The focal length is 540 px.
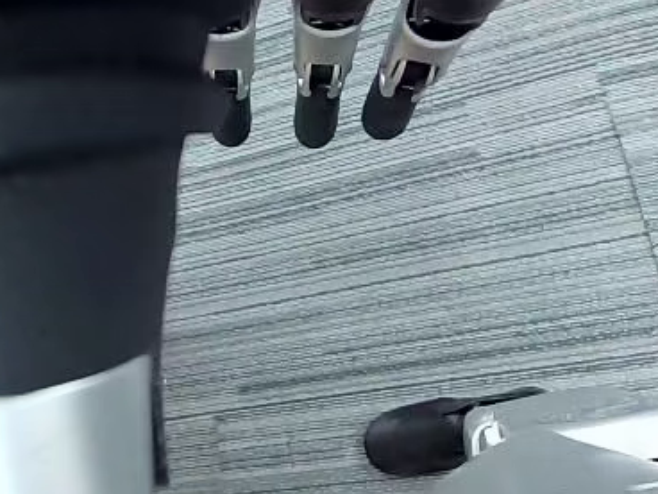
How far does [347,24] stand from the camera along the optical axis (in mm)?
138

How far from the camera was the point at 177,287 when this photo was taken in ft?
2.137

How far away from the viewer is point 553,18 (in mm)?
667

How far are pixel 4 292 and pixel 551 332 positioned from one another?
589 mm

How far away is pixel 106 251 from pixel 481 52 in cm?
68.4

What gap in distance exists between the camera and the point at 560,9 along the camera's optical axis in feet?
2.190

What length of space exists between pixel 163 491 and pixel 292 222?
347 millimetres

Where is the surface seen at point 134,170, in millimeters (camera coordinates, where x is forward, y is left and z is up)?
(58, 22, 9)

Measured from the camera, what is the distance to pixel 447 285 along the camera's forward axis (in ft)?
1.983

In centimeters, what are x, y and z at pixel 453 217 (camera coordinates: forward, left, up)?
(62.3, -13.4, 3.2)

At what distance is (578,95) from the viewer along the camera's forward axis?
2.093 ft

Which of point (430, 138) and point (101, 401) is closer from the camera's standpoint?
point (101, 401)

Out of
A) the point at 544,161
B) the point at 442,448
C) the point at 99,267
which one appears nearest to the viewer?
the point at 99,267

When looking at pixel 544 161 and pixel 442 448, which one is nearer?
pixel 442 448

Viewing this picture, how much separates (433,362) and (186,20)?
0.563 m

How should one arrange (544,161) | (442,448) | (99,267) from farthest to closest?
(544,161) > (442,448) > (99,267)

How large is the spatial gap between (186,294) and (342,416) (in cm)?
23.5

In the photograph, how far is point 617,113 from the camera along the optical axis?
24.62 inches

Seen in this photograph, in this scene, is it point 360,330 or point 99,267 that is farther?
point 360,330

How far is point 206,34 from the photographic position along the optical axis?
0.196 ft

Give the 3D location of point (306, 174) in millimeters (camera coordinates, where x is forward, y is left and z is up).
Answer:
(665, 28, 89)

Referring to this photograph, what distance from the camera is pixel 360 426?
0.578 m

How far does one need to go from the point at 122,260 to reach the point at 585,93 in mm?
670
